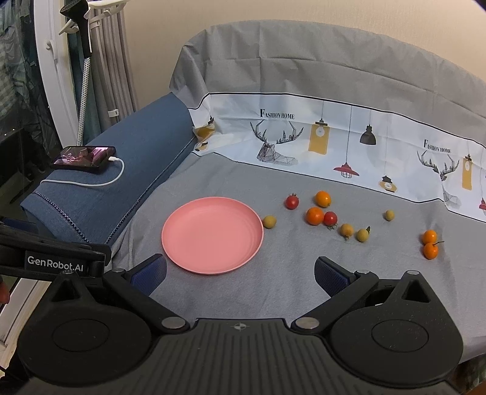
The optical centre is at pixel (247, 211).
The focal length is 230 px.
- x, y, z in inches of the phone relative to the camera (x right, y down, z forward)?
= [-12.3, -3.7, 15.1]
